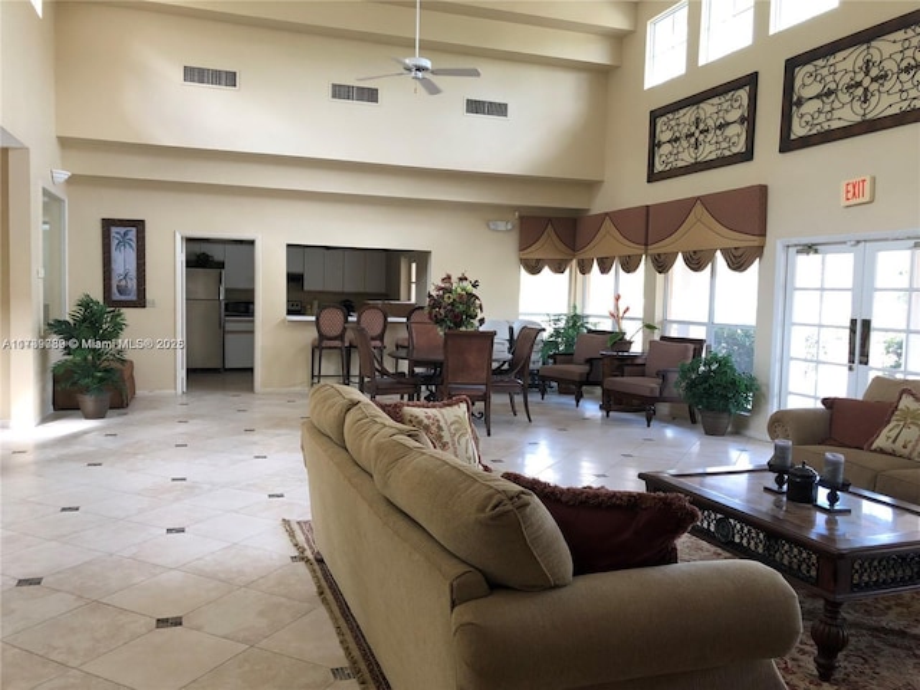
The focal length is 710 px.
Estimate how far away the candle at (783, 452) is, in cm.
339.3
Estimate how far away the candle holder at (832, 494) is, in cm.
308.0
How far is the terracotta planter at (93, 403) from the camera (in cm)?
700.0
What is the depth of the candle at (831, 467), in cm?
321.5
